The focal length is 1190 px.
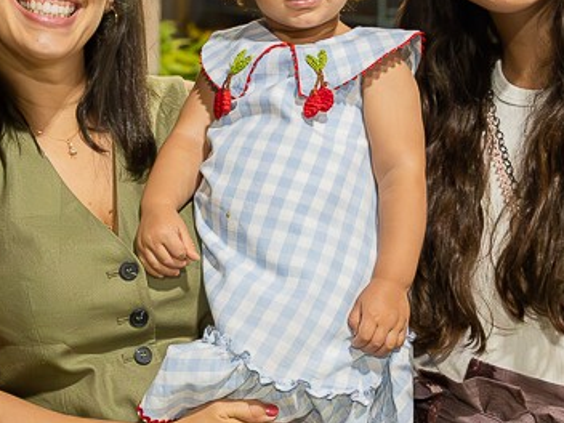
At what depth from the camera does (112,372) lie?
153 centimetres

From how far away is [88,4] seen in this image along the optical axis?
5.14ft

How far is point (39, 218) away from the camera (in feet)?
4.97

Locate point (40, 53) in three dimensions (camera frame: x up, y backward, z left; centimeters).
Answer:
(21, -154, 31)

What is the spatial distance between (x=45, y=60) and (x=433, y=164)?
57 cm

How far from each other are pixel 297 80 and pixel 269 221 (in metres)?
0.22

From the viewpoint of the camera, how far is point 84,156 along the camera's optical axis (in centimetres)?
164

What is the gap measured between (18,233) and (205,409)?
333 mm

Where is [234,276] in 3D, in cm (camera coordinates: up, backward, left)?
(-9, -158, 6)

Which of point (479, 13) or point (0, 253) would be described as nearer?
point (0, 253)

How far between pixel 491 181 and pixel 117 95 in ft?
1.75

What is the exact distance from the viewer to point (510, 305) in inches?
63.6

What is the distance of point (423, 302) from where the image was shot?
1.68 meters

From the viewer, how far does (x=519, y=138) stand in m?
1.69

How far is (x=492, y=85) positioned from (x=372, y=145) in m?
0.21

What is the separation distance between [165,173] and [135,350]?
0.80 feet

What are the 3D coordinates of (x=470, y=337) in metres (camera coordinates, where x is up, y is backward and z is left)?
(-0.17, -1.66, -0.25)

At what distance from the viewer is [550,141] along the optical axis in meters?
1.62

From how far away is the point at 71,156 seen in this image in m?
1.63
